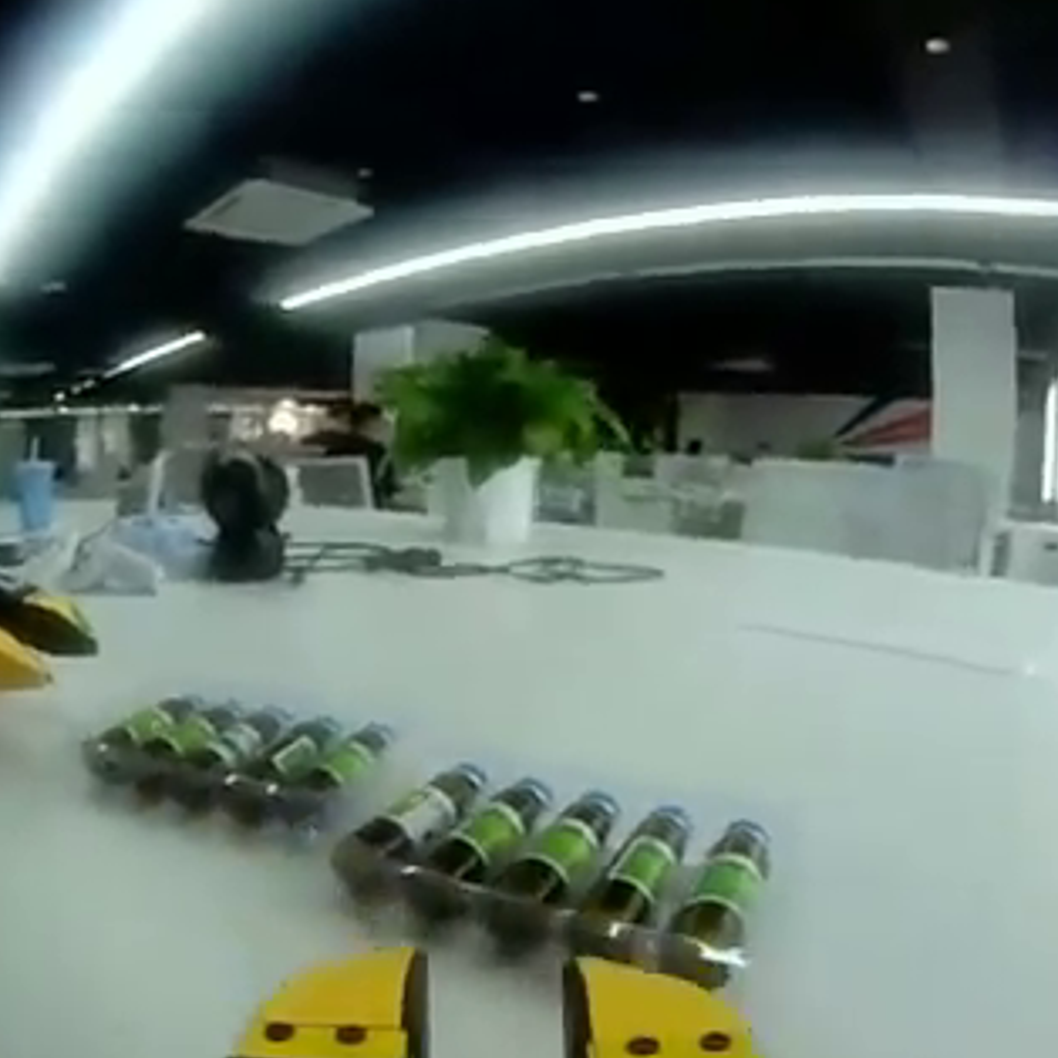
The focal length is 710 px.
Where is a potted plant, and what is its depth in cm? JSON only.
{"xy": [486, 412], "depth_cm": 97.1}
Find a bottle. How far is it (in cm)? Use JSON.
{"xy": [709, 918], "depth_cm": 15.9}
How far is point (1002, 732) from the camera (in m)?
0.313
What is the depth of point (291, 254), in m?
4.718
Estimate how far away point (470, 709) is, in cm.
35.8
